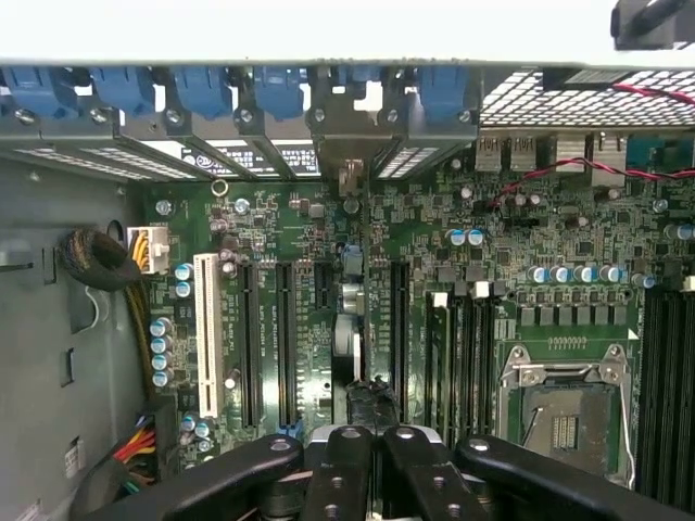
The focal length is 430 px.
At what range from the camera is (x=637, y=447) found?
24.4 cm

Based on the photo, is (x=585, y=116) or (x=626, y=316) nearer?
(x=585, y=116)

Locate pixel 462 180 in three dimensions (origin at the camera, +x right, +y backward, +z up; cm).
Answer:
(6.2, -22.8, 4.5)

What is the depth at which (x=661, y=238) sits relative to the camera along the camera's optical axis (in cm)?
23.5

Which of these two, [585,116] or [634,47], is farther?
[585,116]

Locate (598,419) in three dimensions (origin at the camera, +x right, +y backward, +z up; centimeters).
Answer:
(14.4, -24.1, -8.8)

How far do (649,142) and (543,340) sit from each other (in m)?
0.118

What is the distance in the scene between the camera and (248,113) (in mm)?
118

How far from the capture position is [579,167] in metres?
0.203

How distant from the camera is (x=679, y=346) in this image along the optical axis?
240 millimetres

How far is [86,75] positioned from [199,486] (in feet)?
0.345

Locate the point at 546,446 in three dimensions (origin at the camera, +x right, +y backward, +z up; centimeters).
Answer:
(11.4, -24.1, -10.3)

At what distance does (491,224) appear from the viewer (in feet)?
0.759

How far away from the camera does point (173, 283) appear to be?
22.9cm

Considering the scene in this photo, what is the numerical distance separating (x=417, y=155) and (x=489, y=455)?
9.8cm

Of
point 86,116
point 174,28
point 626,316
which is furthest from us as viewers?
point 626,316

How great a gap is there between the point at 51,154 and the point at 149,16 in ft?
0.296

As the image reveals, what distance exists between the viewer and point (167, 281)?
0.751 feet

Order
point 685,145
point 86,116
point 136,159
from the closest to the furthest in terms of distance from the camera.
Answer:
point 86,116 → point 136,159 → point 685,145

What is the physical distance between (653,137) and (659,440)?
6.69 inches

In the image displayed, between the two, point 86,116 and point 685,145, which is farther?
point 685,145

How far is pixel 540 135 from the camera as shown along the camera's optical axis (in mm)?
201

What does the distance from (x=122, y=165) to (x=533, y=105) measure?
16.1cm
